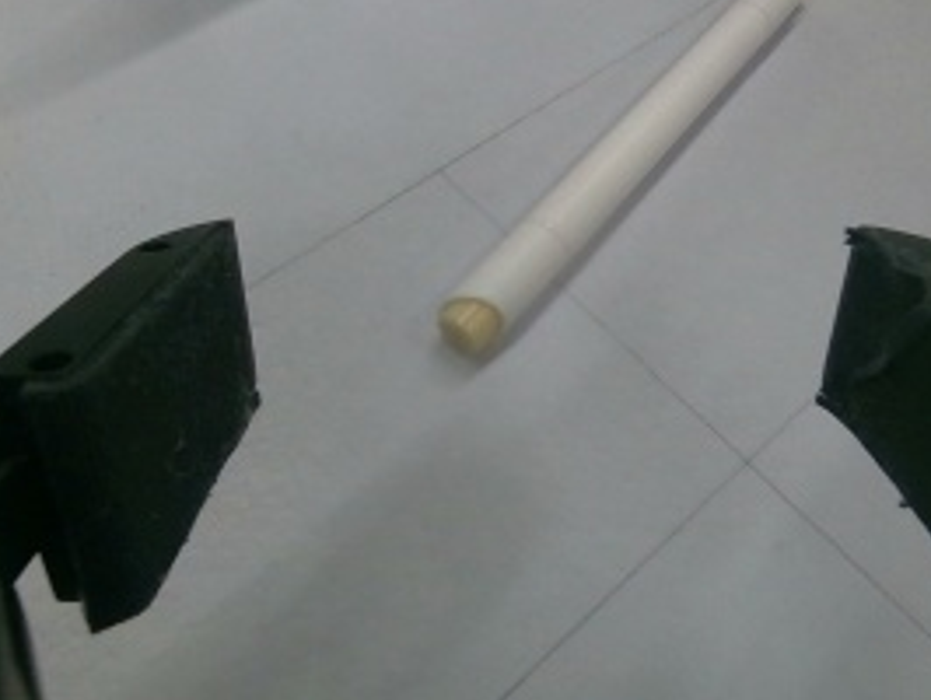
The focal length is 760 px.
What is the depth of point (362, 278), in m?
0.161
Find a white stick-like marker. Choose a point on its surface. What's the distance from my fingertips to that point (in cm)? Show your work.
Where the fingertips would meet: at (523, 306), depth ≈ 10.8 cm
White stick-like marker: at (512, 278), depth ≈ 15.0 cm
Ahead = object depth − fingertip depth = 15.0 − 10.8 = 4.2 cm
Right of the fingertips ≈ 0.0 cm
Down from the fingertips ≈ -0.7 cm
Total distance = √(ahead² + right² + down²) = √(4.2² + 0.0² + (-0.7)²) = 4.3 cm
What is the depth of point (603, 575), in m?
0.132
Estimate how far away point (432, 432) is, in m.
0.144
